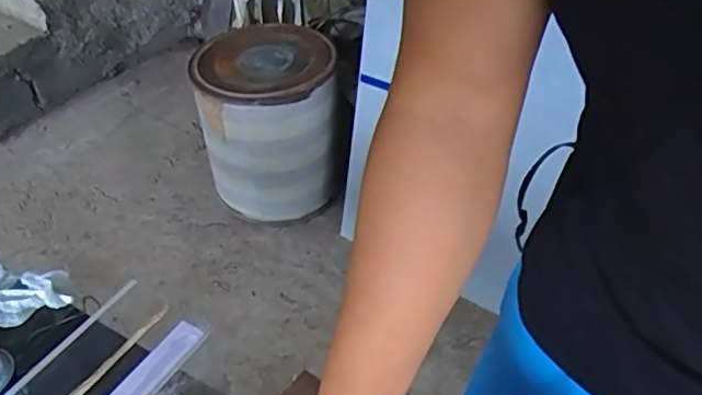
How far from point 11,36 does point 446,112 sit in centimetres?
214.5

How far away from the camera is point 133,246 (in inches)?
68.03

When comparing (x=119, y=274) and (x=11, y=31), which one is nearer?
(x=119, y=274)

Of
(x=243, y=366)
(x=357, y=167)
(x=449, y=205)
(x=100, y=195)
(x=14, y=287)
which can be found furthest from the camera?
(x=100, y=195)

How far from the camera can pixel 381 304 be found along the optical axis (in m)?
0.41

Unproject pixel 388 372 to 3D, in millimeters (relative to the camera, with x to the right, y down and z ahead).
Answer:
(24, 114, 404)

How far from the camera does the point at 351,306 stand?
0.41 meters

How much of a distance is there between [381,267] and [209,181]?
5.155ft

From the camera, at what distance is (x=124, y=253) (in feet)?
5.61

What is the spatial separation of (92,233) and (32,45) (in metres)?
0.78

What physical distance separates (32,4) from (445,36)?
2215 millimetres

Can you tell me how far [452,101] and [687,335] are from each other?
259 mm

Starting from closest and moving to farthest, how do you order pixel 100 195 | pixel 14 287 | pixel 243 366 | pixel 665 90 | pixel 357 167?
pixel 665 90
pixel 14 287
pixel 243 366
pixel 357 167
pixel 100 195

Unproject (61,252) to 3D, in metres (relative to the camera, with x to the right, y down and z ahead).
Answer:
(-0.831, 0.158, 1.700)

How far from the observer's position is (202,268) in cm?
166.9

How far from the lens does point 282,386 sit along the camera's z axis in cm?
142.0

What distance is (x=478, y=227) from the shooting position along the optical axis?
0.42m

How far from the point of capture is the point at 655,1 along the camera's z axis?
0.27 metres

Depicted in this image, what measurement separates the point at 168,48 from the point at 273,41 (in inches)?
40.84

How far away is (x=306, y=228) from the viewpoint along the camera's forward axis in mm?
1774

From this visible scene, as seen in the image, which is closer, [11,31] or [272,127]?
[272,127]

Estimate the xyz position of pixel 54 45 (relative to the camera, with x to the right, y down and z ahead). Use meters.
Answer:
(-1.095, -0.562, 2.162)
